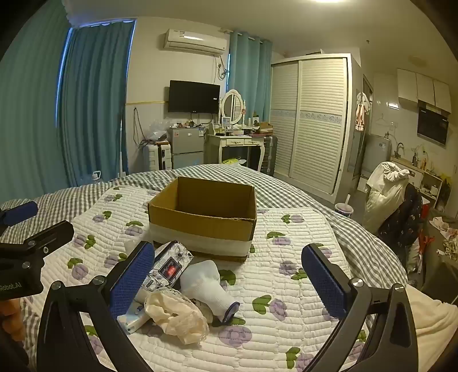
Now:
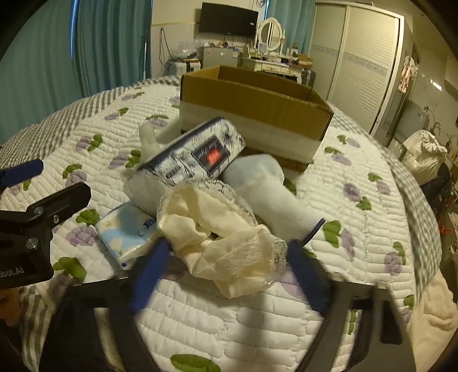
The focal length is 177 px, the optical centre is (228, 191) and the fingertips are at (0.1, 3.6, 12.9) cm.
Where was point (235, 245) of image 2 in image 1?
[182, 319]
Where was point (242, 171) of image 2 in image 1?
[189, 277]
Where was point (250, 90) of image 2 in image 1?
[194, 217]
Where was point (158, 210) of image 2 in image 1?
[144, 303]
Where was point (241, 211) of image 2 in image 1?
[186, 302]
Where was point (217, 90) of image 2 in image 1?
[173, 217]
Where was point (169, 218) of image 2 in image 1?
[150, 307]
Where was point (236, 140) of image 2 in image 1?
[185, 256]
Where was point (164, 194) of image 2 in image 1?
[146, 296]
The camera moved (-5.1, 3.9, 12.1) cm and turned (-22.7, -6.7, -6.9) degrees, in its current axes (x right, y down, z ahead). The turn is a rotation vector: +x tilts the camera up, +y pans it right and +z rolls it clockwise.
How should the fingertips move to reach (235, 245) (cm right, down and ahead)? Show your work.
In image 1: (182, 319)
Lens distortion: too large to triangulate
Estimated depth ≈ 10.2 cm
Right of the camera = (x − centre x) × depth ÷ focal length = (235 − 228) × 10.2 ÷ 177 = 0.4 cm
Down from the camera = (y − centre y) × depth ÷ focal length = (245 − 191) × 10.2 ÷ 177 = 3.1 cm
From the fingertips = (right, down, depth) − fingertips = (0.4, 3.1, 10.2) − (0.1, 3.6, 12.9) = (0.3, -0.5, -2.7) cm
If I closed now, would that point be between the fingertips? maybe
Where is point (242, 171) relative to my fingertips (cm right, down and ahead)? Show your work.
In image 1: (189, 277)
Lens distortion: too large to triangulate
Estimated depth ≈ 16.2 cm
Right of the camera = (x − centre x) × depth ÷ focal length = (242 − 228) × 16.2 ÷ 177 = 1.3 cm
Down from the camera = (y − centre y) × depth ÷ focal length = (171 − 191) × 16.2 ÷ 177 = -1.8 cm
From the fingertips = (right, down, depth) − fingertips = (1.3, -1.8, 16.2) − (0.1, 3.6, 12.9) = (1.2, -5.4, 3.3) cm
If I closed now, would that point be between the fingertips? no
